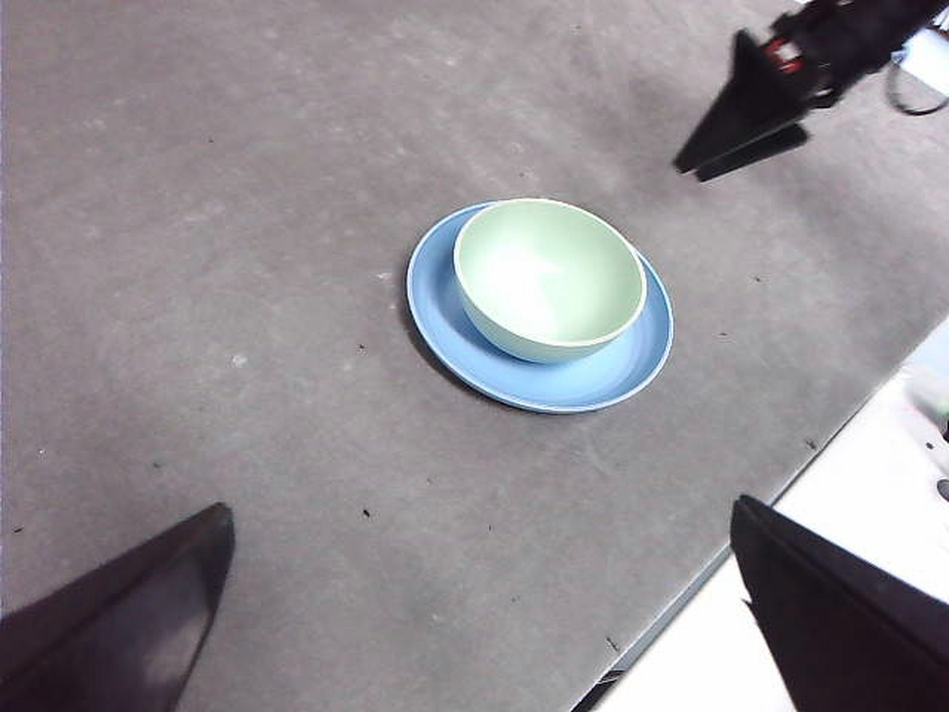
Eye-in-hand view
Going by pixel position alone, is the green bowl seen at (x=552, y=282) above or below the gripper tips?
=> Above.
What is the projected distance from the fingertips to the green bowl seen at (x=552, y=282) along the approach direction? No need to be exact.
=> 41 cm.
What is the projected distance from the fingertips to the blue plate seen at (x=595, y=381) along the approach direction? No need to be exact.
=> 33 cm.
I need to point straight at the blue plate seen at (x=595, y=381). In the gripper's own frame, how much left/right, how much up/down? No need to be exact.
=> Right: 8 cm and down: 11 cm.
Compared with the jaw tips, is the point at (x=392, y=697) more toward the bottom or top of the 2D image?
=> Bottom.
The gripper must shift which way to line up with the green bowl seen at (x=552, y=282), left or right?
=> Right.
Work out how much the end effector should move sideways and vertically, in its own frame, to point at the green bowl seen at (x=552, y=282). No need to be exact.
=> Right: 5 cm and down: 6 cm.
